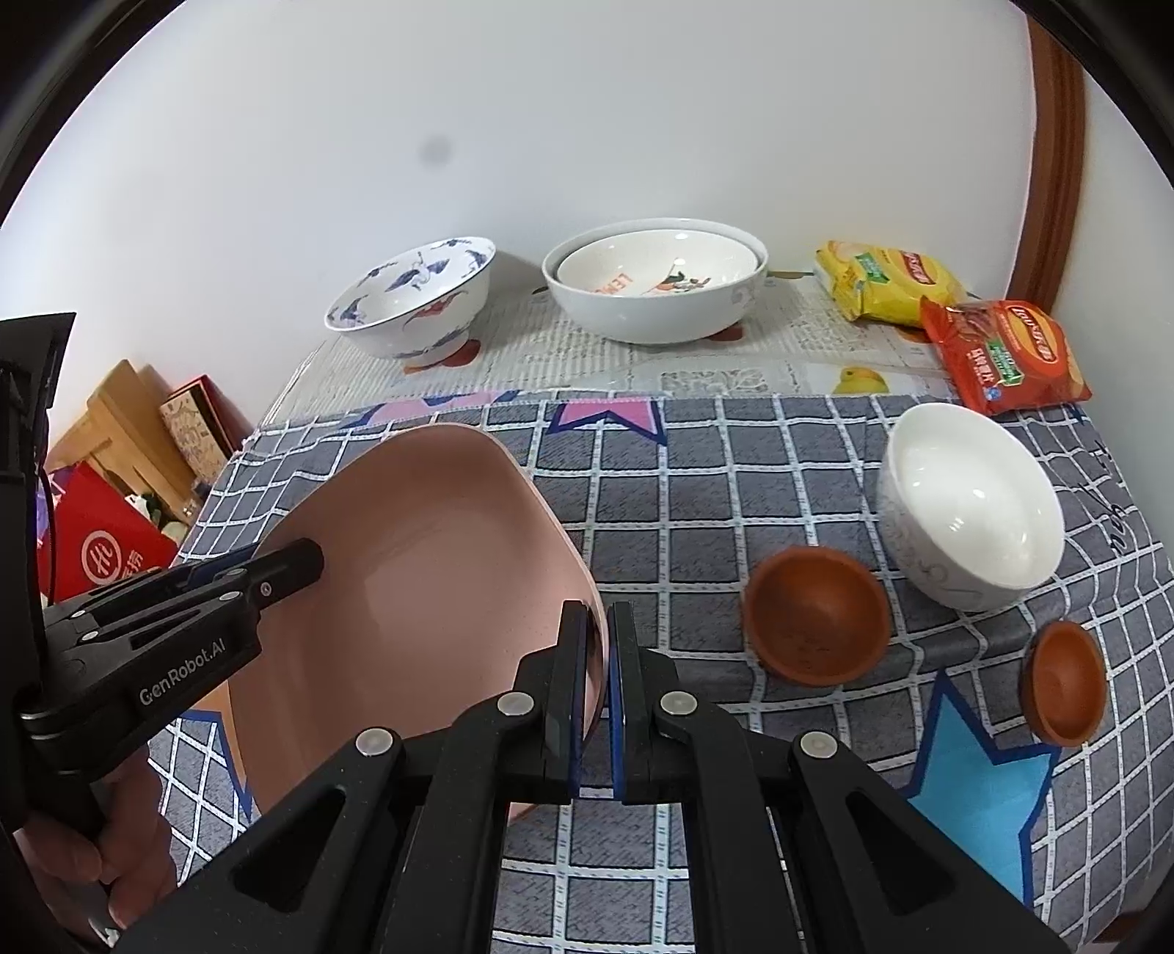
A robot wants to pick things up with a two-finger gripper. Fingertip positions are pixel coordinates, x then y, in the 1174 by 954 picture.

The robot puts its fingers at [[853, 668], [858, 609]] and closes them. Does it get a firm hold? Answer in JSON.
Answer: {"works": false, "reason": "too_narrow"}

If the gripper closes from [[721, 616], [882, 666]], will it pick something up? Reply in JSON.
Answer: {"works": true}

